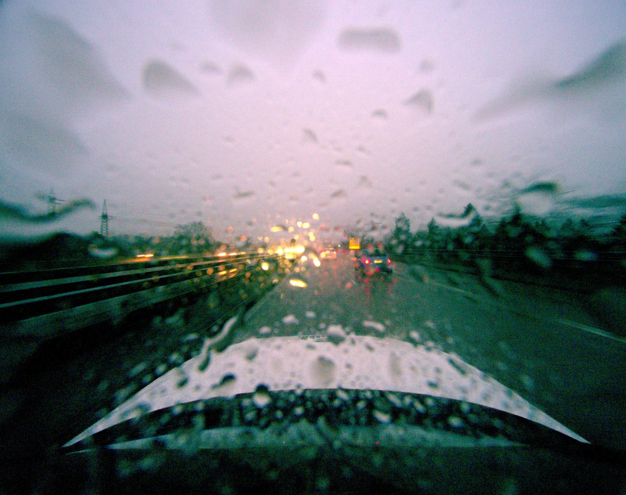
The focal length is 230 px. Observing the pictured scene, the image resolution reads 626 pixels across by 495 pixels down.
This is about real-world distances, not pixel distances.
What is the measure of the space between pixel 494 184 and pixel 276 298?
2024cm

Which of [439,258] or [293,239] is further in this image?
[293,239]

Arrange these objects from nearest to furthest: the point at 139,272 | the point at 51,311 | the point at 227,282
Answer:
the point at 51,311 → the point at 139,272 → the point at 227,282

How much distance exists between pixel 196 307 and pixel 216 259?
13.9ft

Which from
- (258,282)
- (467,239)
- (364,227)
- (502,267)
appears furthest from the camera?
(364,227)

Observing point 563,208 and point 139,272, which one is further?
point 563,208

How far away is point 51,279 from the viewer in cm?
364

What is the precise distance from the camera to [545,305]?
19.0 feet

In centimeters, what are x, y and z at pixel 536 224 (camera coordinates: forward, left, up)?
(1930, -1807, 179)

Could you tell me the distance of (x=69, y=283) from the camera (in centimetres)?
433

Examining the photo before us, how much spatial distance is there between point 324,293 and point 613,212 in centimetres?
1851

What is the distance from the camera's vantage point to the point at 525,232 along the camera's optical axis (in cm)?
1812

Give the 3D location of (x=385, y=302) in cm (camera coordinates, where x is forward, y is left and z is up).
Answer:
(1147, -335, -272)

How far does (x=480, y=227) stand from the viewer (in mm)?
21015

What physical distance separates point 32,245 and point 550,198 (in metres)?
54.1

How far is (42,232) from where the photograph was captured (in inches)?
1111

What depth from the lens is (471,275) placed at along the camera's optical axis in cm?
1229

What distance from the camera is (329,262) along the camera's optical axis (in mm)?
26249

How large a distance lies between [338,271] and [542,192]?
181 ft

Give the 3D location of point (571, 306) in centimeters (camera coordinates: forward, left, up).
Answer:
(572, -620, -146)

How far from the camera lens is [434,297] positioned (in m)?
6.93

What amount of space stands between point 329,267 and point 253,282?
1703 cm

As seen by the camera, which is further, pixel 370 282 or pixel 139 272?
pixel 370 282
